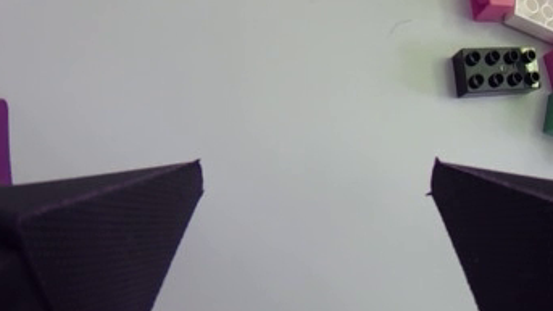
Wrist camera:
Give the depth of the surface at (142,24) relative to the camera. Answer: From the lens, the surface at (142,24) is about 259 mm away.
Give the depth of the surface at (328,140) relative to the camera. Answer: From the lens, the surface at (328,140) is about 241 mm away.
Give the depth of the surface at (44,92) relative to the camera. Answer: From the lens, the surface at (44,92) is about 268 mm away.
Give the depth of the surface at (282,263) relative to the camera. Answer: From the lens, the surface at (282,263) is about 242 mm away.
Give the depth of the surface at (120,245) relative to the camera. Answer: From the lens, the surface at (120,245) is about 71 mm away.
